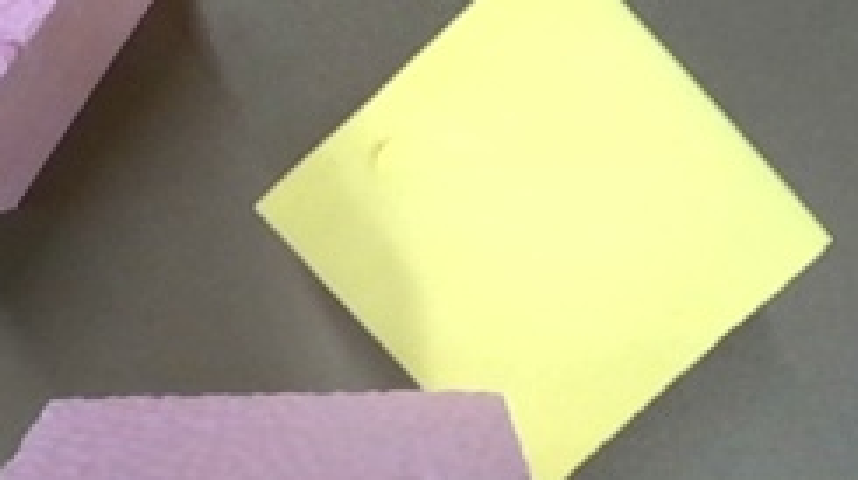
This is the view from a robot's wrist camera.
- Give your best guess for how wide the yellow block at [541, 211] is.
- 0.060 m
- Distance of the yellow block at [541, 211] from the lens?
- 0.200 m
